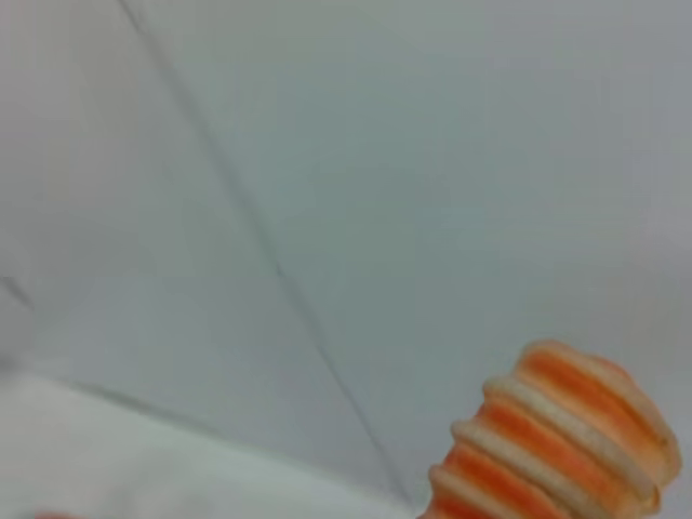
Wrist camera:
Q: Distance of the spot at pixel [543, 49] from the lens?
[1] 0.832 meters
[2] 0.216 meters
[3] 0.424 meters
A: [2] 0.216 meters
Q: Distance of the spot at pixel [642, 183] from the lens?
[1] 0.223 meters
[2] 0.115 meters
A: [1] 0.223 meters
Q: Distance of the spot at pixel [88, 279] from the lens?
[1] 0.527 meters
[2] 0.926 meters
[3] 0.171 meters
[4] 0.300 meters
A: [1] 0.527 meters
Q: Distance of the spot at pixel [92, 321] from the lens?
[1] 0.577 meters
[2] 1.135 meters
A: [1] 0.577 meters
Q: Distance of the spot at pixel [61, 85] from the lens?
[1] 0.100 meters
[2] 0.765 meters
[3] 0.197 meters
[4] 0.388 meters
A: [4] 0.388 meters
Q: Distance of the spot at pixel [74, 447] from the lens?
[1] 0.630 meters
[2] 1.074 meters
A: [1] 0.630 meters
